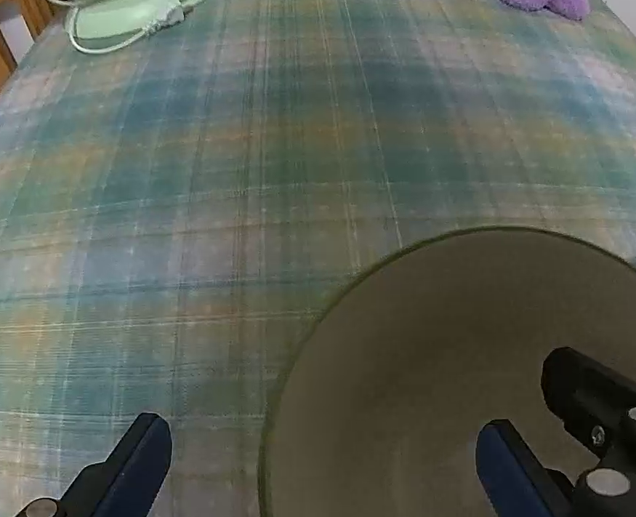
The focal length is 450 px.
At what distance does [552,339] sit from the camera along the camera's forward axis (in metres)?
0.13

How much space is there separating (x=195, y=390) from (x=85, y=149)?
196 mm

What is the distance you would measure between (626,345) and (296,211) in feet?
0.59

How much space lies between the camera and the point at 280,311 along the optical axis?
215 millimetres

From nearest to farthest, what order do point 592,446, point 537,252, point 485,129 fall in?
point 592,446
point 537,252
point 485,129

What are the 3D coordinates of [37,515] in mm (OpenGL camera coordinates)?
(-54, -47, -62)

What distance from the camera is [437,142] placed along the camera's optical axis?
0.28 metres

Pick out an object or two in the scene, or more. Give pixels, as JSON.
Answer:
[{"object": "olive-green bowl", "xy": [426, 409]}]

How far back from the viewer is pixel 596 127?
29.8cm

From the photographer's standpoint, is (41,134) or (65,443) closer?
(65,443)

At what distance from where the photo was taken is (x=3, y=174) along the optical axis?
27.2 cm

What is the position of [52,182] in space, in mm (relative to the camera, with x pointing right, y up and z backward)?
(-181, 55, -265)

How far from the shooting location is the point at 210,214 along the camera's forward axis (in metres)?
0.25

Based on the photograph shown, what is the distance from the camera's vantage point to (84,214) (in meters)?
0.25

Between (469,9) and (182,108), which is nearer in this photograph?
(182,108)

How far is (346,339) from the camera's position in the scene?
0.12m

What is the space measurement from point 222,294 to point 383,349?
0.12 meters

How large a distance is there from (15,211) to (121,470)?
250mm
